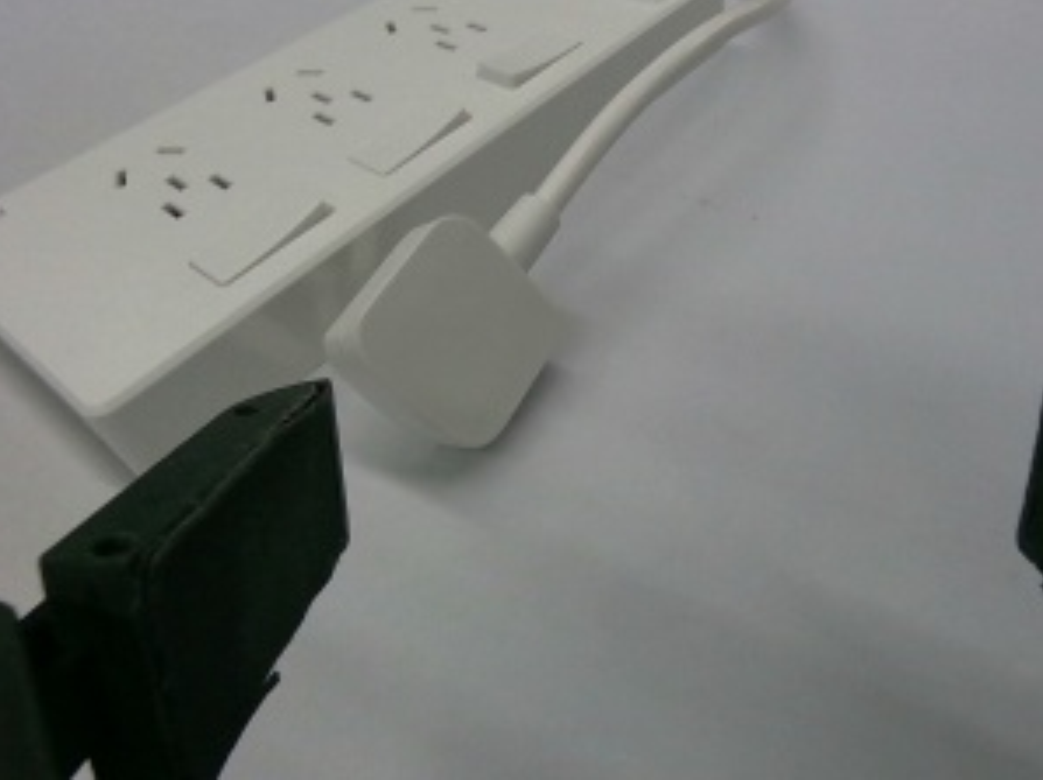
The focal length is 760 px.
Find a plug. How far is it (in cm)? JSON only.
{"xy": [439, 341], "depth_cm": 13.8}
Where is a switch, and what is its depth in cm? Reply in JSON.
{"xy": [516, 64], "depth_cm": 20.0}
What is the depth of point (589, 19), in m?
0.220
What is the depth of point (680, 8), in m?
0.225
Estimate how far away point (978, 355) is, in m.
0.161
